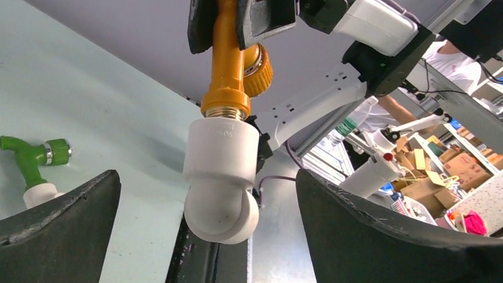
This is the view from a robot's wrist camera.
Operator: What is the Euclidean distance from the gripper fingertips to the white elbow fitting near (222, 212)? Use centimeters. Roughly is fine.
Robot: The white elbow fitting near (222, 212) is 2 cm away.
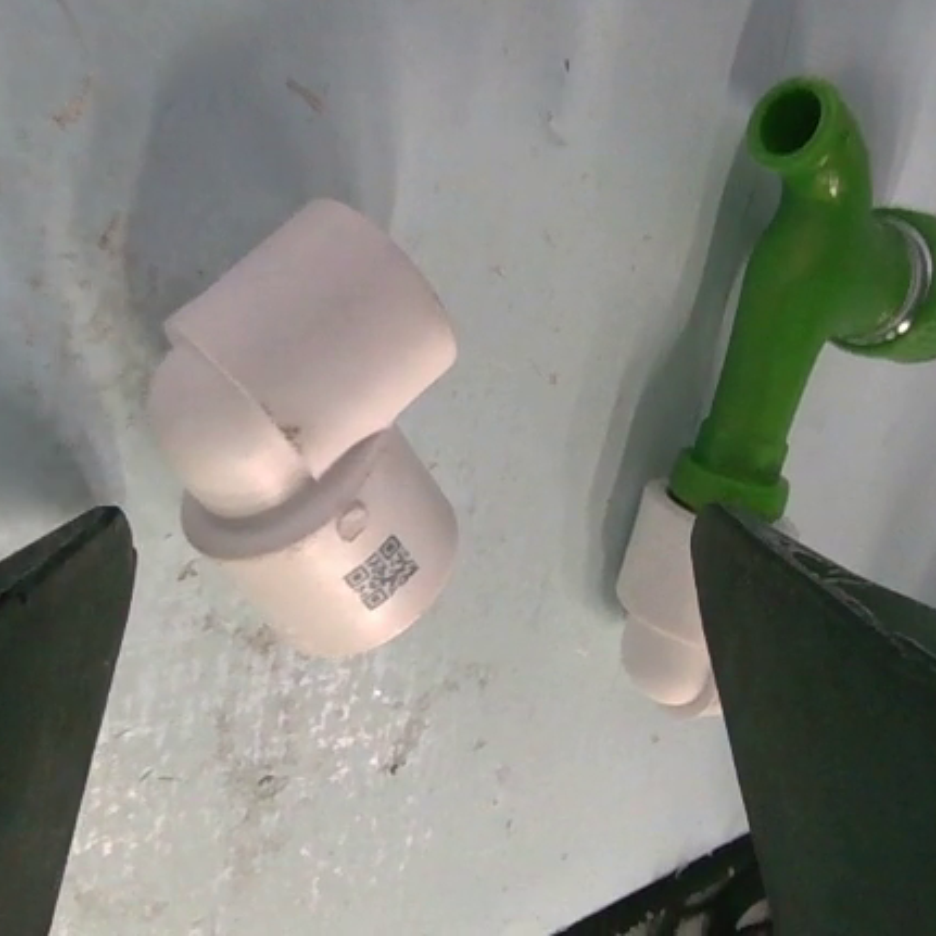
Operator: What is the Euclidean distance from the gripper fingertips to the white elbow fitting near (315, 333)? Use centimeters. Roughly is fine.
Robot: The white elbow fitting near (315, 333) is 4 cm away.
